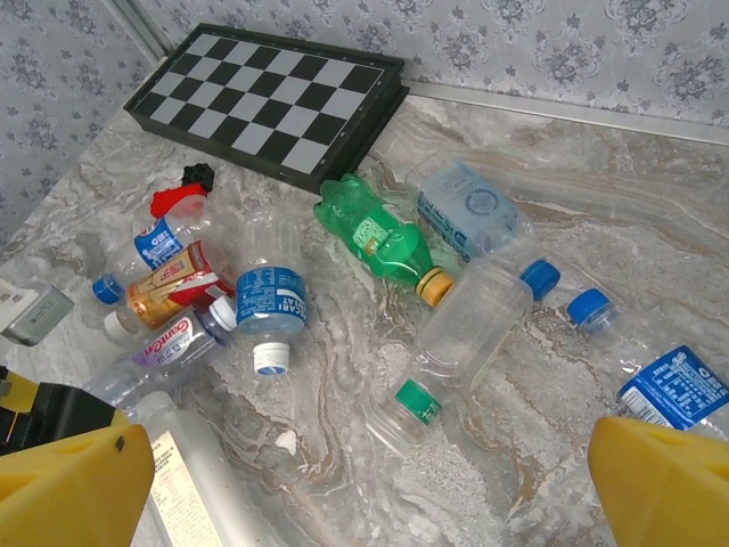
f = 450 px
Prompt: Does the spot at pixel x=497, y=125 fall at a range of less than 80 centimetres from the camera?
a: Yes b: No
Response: a: Yes

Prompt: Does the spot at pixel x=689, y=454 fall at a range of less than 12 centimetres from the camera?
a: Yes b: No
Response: a: Yes

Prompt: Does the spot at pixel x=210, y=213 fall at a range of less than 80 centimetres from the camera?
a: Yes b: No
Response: a: Yes

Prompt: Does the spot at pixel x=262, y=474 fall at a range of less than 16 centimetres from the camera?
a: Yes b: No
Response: b: No

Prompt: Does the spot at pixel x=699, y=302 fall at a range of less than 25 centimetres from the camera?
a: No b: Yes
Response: a: No

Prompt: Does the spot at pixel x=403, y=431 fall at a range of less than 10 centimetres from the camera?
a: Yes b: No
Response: b: No

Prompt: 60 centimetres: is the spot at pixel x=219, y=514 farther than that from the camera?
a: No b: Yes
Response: a: No

